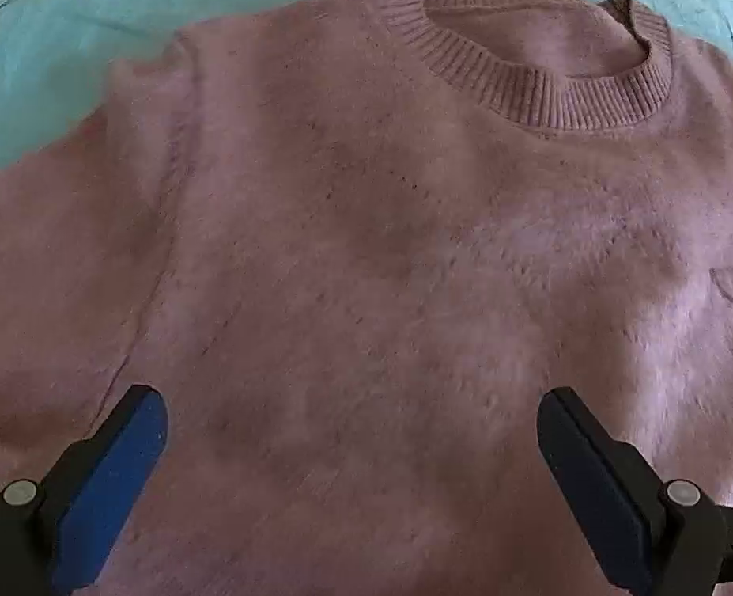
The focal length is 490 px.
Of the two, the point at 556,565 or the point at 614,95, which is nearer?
the point at 556,565

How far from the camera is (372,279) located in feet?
0.574

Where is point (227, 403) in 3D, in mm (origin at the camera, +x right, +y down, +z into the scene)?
(-45, 35, 152)

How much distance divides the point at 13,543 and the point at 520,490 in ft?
0.489

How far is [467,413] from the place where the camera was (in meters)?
0.161

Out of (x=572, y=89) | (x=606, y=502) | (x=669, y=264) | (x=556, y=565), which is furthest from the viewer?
(x=572, y=89)

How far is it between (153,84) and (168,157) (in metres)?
0.037

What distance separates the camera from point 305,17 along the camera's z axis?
20.9 cm

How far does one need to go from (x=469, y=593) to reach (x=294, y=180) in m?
0.162

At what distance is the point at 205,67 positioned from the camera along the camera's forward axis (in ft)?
0.601

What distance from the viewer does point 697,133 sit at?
0.220 m

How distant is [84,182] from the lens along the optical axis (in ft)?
0.604

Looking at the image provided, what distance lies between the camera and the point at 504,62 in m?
0.218

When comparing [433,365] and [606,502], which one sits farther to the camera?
[433,365]

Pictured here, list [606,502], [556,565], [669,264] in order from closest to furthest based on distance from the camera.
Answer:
[606,502] < [556,565] < [669,264]

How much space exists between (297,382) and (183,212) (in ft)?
0.242

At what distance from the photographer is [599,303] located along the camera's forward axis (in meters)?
0.177

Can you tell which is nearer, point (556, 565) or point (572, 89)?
point (556, 565)

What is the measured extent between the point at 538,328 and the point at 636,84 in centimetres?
16.2

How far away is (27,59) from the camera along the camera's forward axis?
20.5cm

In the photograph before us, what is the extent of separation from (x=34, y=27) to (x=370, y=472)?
11.83 inches

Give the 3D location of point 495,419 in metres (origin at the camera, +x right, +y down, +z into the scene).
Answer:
(0.044, 0.042, 0.161)

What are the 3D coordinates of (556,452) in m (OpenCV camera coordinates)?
(0.042, 0.035, 0.100)
